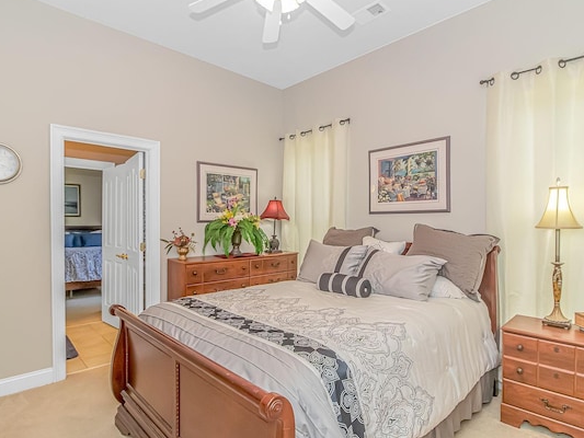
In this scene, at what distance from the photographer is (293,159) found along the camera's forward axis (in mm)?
4599

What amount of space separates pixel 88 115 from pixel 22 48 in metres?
0.66

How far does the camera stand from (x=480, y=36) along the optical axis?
118 inches

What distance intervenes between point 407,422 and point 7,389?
2996mm

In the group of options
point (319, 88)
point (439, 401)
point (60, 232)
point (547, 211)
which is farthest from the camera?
point (319, 88)

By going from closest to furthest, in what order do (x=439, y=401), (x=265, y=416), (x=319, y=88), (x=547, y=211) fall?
1. (x=265, y=416)
2. (x=439, y=401)
3. (x=547, y=211)
4. (x=319, y=88)

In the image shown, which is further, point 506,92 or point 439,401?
point 506,92

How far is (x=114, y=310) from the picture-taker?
7.48 feet

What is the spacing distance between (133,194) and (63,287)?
1.21m

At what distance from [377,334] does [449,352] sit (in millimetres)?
605

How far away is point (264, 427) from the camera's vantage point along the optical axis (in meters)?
1.20

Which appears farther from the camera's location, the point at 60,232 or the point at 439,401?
the point at 60,232

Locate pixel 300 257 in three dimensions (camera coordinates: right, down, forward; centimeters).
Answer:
(11, 50, 449)

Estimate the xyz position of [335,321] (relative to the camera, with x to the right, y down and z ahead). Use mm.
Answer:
(244, 573, 1962)

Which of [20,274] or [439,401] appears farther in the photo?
[20,274]

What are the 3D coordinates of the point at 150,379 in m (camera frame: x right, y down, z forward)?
(-0.81, 0.92, 1.99)

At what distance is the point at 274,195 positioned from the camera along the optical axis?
4733 millimetres

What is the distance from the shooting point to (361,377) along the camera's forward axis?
1524 millimetres

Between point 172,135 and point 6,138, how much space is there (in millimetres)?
1438

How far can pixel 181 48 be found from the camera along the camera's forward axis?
371 centimetres

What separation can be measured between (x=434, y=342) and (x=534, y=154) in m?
1.71

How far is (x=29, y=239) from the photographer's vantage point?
2.85 m

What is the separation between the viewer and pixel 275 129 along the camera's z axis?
4756mm
